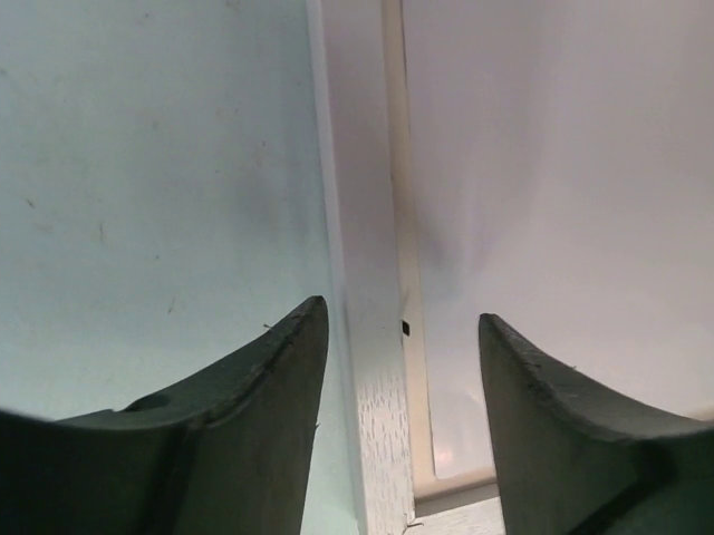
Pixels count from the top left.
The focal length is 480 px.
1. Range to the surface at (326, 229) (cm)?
16.8 cm
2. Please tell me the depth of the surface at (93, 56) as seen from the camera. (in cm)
14.7 cm
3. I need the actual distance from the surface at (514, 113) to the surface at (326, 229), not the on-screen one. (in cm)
7.9 cm
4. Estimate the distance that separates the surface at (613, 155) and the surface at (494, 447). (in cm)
12.2 cm
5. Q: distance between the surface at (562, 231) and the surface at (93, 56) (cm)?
16.4 cm
